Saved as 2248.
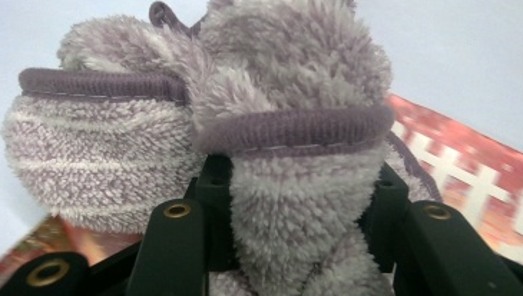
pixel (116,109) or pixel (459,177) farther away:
pixel (459,177)
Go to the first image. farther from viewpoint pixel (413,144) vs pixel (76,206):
pixel (413,144)
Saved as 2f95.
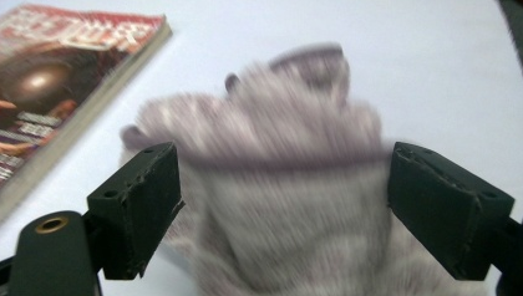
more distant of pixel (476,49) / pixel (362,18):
pixel (362,18)
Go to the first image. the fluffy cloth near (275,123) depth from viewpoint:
68 mm
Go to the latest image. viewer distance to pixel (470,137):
177 mm
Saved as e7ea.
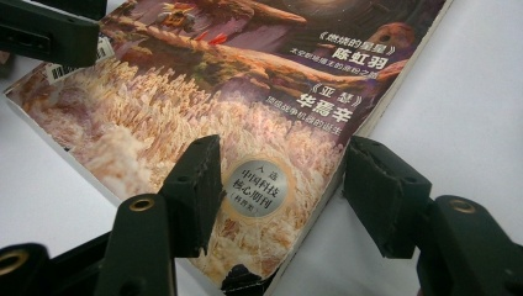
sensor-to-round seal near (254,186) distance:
103 mm
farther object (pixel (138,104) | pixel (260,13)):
pixel (260,13)
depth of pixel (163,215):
61 mm
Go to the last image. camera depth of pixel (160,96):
135 mm
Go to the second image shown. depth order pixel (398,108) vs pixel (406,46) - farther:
pixel (406,46)
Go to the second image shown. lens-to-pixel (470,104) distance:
194 mm
